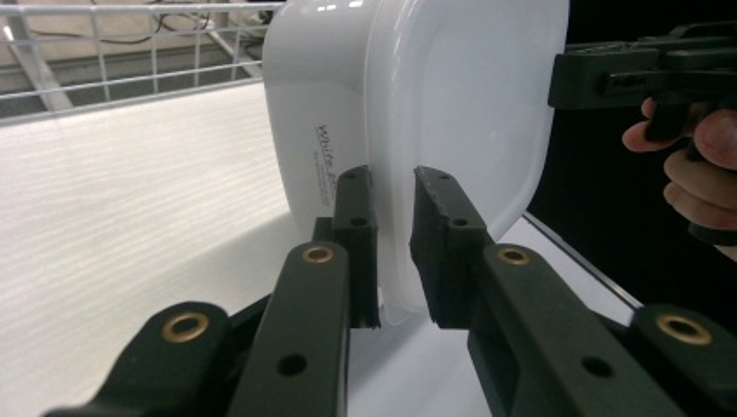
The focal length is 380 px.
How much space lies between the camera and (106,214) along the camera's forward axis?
0.373 m

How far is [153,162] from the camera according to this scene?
0.435m

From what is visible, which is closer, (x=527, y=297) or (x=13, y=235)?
(x=527, y=297)

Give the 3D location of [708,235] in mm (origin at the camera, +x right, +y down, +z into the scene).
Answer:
(192, 15, 212)

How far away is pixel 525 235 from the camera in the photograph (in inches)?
22.70

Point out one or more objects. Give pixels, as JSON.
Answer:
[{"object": "container", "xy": [418, 113]}]

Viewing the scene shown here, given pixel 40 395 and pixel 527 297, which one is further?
pixel 40 395

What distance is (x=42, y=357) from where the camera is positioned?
0.277 meters

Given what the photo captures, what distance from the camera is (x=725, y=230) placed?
20.5 cm

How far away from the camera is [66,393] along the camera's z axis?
26.7 centimetres

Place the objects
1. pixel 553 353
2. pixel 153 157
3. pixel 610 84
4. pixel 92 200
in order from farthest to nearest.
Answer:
pixel 153 157 → pixel 92 200 → pixel 610 84 → pixel 553 353

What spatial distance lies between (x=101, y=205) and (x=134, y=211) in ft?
0.099

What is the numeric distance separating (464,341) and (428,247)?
14.55 inches

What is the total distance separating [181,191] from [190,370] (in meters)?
0.414

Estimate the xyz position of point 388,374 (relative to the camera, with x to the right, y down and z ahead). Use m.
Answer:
(0.019, 0.162, 0.369)

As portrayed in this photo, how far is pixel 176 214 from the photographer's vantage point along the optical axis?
399 mm

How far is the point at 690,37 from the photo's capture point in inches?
7.56

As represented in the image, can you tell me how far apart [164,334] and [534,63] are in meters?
0.183
